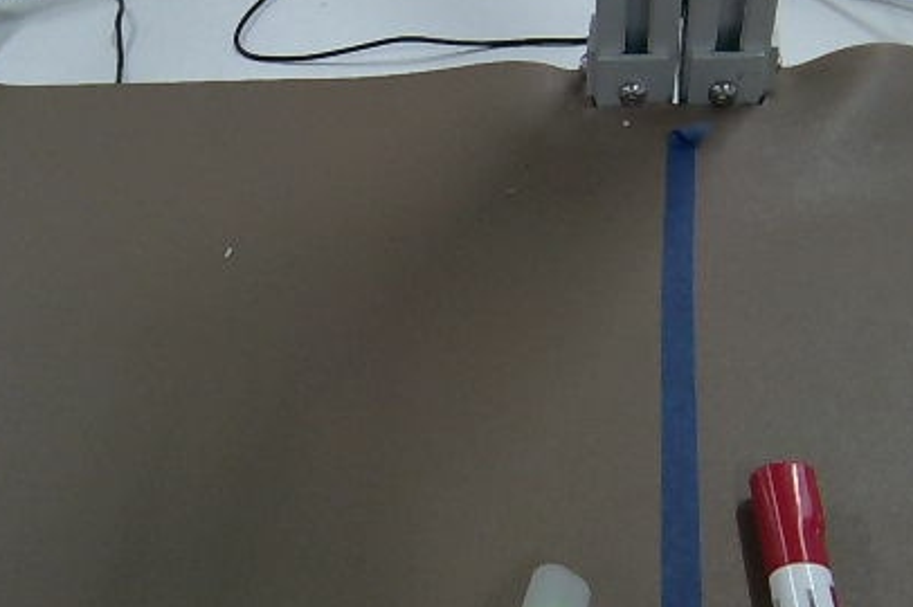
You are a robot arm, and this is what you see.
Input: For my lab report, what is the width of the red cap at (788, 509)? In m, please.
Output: Measured across, the red cap at (788, 509) comes to 0.016m.
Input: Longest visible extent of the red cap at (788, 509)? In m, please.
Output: Tip to tip, the red cap at (788, 509) measures about 0.028m.
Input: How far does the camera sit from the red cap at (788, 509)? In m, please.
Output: Measured from the camera, the red cap at (788, 509) is 0.271m away.
